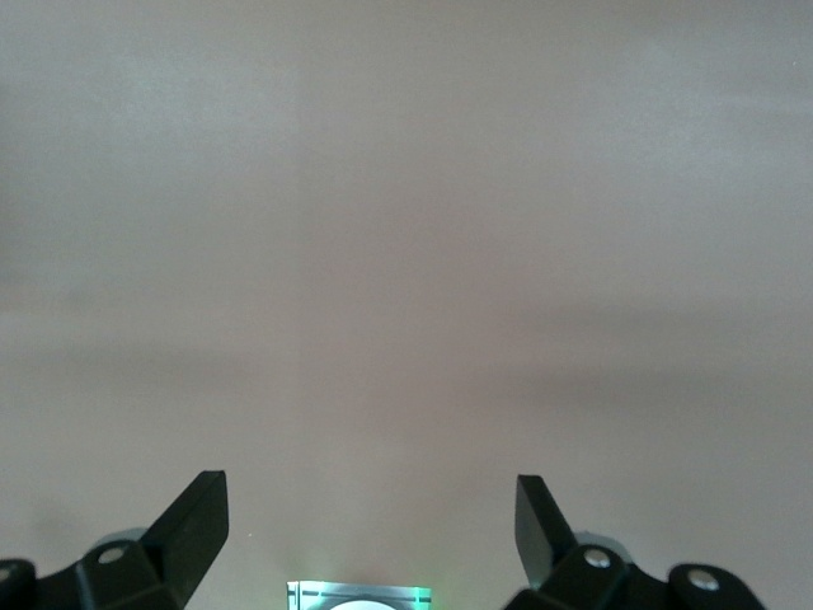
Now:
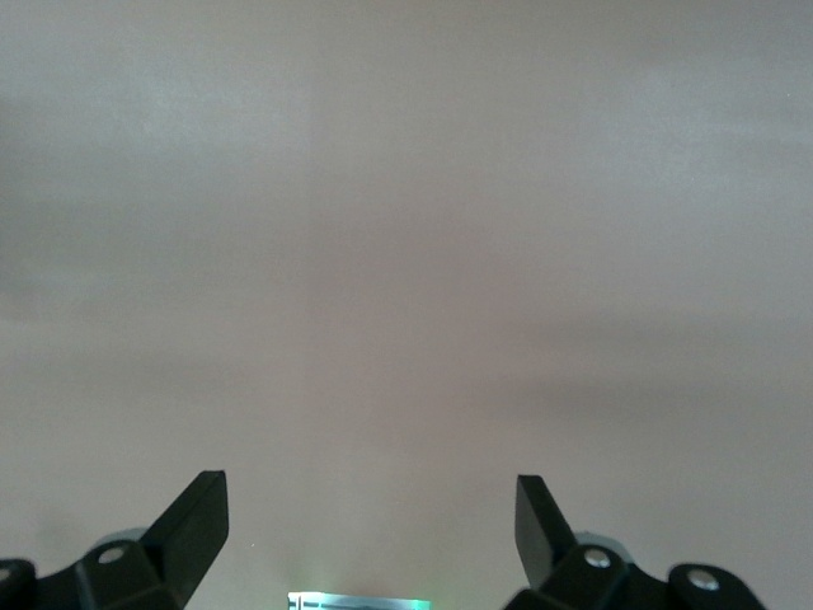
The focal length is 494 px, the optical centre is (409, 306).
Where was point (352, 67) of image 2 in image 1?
[339, 43]
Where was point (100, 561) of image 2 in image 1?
on the gripper
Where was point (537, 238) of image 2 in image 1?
[534, 217]
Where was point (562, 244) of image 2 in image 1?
[559, 223]
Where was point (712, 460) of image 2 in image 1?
[715, 443]
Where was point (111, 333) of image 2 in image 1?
[99, 323]
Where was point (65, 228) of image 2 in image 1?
[48, 215]
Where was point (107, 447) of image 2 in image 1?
[99, 439]
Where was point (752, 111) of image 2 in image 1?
[756, 80]
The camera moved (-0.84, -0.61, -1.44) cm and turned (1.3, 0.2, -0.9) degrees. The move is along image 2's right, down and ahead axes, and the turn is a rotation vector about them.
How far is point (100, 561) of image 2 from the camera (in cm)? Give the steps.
In image 1: it moves with the camera, so can't triangulate
Depth by eye ≈ 10.4 cm
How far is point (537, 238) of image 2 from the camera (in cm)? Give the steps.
In image 1: (534, 217)
Lens distortion: small
Corrected for the turn = (534, 217) rotated by (-1.3, -0.2, 0.9) degrees = (533, 231)
Disparity in y = 231 - 238 = -7 px, too small to triangulate
Depth by eye ≈ 55.6 cm
